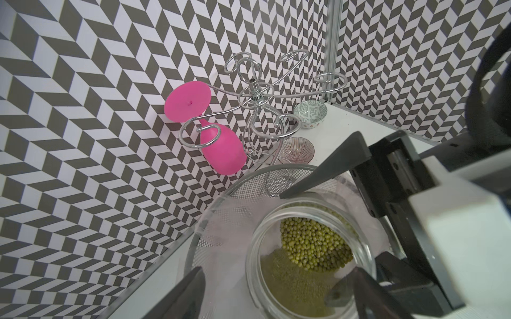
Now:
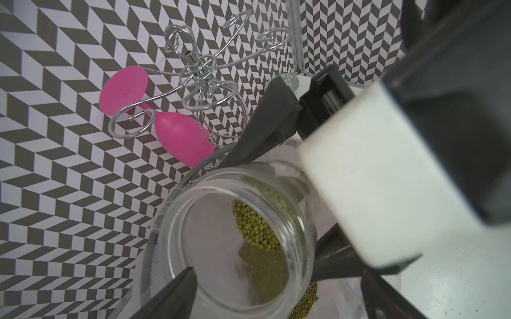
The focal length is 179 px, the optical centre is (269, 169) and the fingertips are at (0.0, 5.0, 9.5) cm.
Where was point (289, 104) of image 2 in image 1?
[365, 156]
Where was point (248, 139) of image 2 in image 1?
[321, 178]
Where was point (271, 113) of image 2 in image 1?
[348, 159]
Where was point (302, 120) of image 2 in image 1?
[362, 165]
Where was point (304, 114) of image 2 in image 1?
[366, 162]
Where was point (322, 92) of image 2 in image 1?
[390, 150]
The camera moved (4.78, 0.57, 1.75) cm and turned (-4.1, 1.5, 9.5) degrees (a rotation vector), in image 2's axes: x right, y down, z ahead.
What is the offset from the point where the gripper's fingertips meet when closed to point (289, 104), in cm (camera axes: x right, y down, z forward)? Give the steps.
Same point in image 1: (365, 156)
Lens distortion: small
With the camera's turn undone = (365, 156) rotated by (4.1, -1.5, -9.5) degrees = (356, 128)
Disparity in x = 356 - 289 = 67 px
Pixels from centre = 356 - 269 = 87 px
Depth = (focal length * move right - pixels from centre * move ahead) / disparity = (179 * 4.78 - 87 * 1.75) / 67 = (855.62 - 152.25) / 67 = 703.37 / 67 = 10.5 cm
Right of the camera: about 1.2 cm
Down from the camera: about -3.6 cm
Offset = (right, down, depth) - fingertips = (1.2, -3.6, 10.5) - (0.0, 5.0, 9.5) = (1.2, -8.6, 1.0) cm
Between the fingers? no
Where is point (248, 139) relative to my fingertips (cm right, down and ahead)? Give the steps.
Same point in image 1: (321, 178)
Lens distortion: small
With the camera's turn undone = (321, 178) rotated by (4.1, -1.5, -9.5) degrees = (316, 157)
Disparity in x = 316 - 248 = 68 px
Pixels from centre = 316 - 269 = 47 px
Depth = (focal length * move right - pixels from centre * move ahead) / disparity = (179 * 4.78 - 47 * 1.75) / 68 = (855.62 - 82.25) / 68 = 773.37 / 68 = 11.4 cm
Right of the camera = (x - centre x) * depth / focal length = (248 - 269) * 11.4 / 179 = -1.3 cm
Down from the camera = (y - centre y) * depth / focal length = (139 - 169) * 11.4 / 179 = -1.9 cm
Offset = (right, down, depth) - fingertips = (-1.3, -1.9, 11.4) - (0.0, 5.0, 9.5) = (-1.3, -6.9, 1.9) cm
Between the fingers? no
